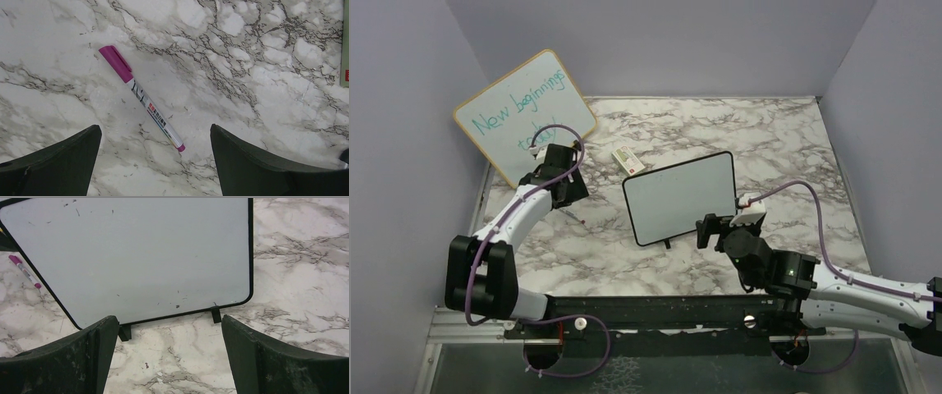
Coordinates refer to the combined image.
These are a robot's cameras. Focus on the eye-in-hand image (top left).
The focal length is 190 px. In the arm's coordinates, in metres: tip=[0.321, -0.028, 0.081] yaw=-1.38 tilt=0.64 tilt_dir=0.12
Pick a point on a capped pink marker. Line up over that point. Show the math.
Capped pink marker: pixel (145, 100)
Where the gripper would land: (153, 110)
Offset right in the picture ≈ -0.009 m
Offset up in the picture ≈ 0.011 m
Picture right, in the arm's axes = (cos(yaw), sin(yaw)) = (cos(-1.38), sin(-1.38)) = (0.190, -0.982)
Picture up, in the arm's axes = (-sin(yaw), cos(yaw)) = (0.982, 0.190)
Move = offset right · picture right + offset up · picture up = -0.009 · (0.190, -0.982) + 0.011 · (0.982, 0.190) = (0.009, 0.011) m
New position = tip + move = (0.321, -0.028) + (0.009, 0.011) = (0.330, -0.017) m
Length of the move = √(0.009² + 0.011²) = 0.014 m
Lined up already (within 0.02 m)? 0.014 < 0.02, so yes
